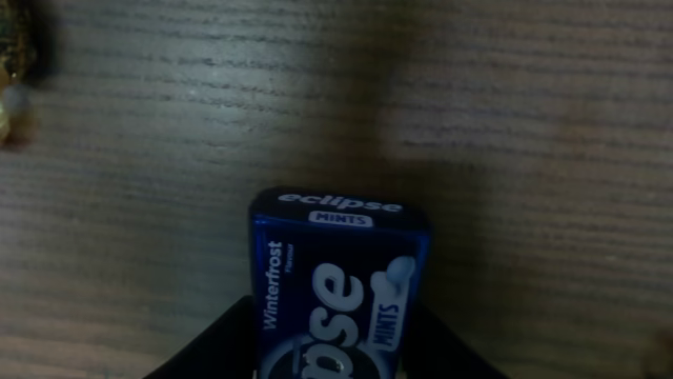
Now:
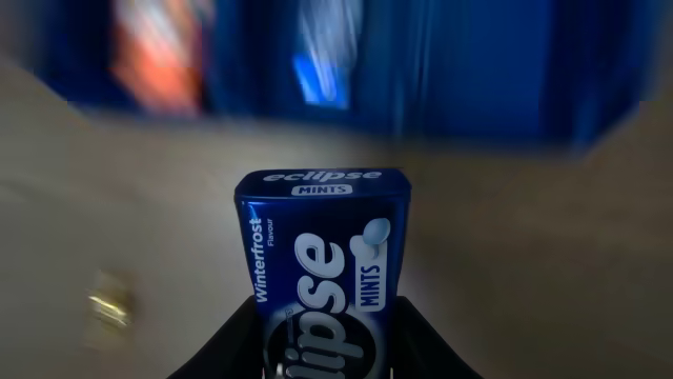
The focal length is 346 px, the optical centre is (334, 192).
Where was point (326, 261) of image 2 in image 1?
moved
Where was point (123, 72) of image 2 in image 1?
out of view
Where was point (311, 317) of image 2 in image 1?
moved
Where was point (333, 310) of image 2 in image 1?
moved
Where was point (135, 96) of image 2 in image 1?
out of view
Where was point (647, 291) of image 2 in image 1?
out of view
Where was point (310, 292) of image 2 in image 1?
moved
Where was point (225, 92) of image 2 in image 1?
out of view
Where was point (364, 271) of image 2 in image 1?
moved
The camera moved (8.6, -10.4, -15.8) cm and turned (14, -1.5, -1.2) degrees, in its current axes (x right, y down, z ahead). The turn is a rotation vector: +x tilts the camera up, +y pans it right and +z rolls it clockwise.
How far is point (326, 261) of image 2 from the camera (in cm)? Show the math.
Match in image 1: it moved, so can't triangulate
Depth ~ 7.5 cm
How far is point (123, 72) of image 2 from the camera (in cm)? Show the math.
Match in image 1: out of view, so can't triangulate
Depth ~ 20.0 cm
